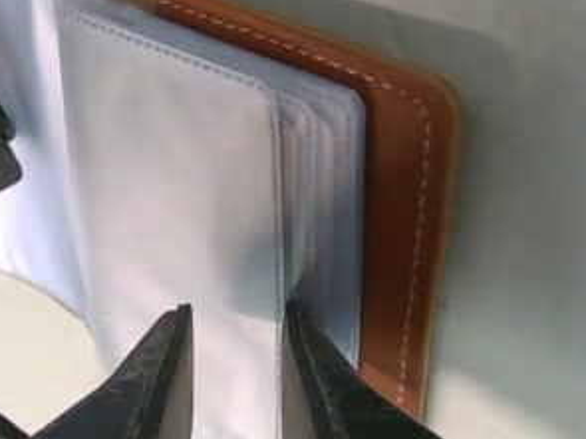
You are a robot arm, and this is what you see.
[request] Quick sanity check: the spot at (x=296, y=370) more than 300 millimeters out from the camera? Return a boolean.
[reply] false
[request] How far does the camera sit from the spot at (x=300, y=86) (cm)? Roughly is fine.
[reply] ~13 centimeters
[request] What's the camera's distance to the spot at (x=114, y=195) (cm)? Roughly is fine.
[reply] ~17 centimeters
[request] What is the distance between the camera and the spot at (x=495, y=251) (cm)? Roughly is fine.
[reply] ~13 centimeters
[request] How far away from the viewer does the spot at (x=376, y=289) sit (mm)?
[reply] ~141 millimeters
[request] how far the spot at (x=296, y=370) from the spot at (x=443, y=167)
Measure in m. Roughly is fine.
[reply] ~0.03 meters
